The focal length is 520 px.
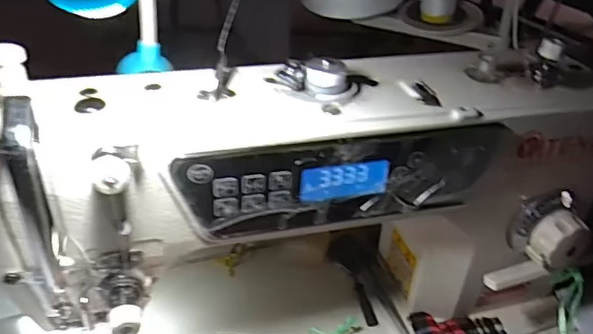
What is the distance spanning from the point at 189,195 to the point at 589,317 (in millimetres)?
382

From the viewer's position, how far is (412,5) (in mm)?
747

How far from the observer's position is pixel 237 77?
33.9 centimetres

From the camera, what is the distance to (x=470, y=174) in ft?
1.151

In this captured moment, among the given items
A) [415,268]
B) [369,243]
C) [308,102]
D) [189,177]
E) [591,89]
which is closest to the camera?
[189,177]

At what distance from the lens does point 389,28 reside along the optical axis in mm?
742

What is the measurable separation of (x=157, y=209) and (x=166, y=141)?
0.040 meters

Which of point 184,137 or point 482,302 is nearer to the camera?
point 184,137

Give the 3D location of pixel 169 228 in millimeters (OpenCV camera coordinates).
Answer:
(-73, 36, 311)

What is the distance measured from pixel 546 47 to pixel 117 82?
278 mm

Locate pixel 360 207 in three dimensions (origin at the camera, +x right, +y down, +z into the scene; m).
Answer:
(0.042, 0.027, 0.338)

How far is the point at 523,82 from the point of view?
36.4 cm

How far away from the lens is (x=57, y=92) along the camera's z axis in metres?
0.302

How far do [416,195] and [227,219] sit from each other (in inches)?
4.85

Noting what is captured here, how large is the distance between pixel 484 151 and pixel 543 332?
0.204 meters

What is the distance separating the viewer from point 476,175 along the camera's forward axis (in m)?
0.353

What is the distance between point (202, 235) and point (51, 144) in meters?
0.095

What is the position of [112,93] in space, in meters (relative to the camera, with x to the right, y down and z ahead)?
(-0.104, -0.042, 0.310)

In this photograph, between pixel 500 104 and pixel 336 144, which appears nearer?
pixel 336 144

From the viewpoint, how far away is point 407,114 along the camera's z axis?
0.320 metres

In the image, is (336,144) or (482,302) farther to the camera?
(482,302)

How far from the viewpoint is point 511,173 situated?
0.365m

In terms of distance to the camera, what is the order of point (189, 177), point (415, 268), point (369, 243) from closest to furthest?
point (189, 177) → point (415, 268) → point (369, 243)
